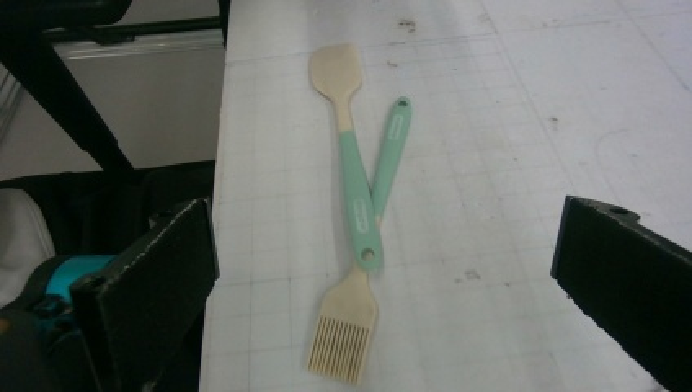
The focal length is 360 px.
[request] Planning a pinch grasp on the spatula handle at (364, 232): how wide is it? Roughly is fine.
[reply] Approx. 2 cm.
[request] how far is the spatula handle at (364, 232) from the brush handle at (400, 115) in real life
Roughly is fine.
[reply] Approx. 10 cm.
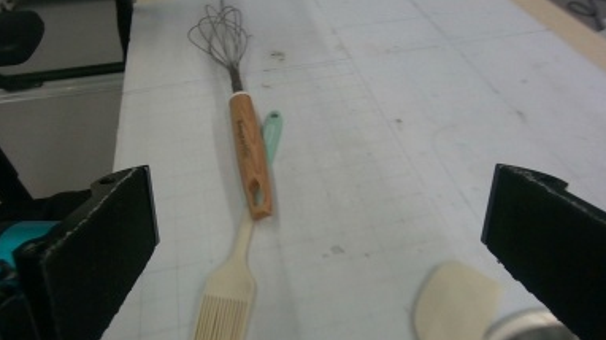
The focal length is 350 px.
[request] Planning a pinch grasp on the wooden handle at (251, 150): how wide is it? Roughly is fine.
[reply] Approx. 2 cm.
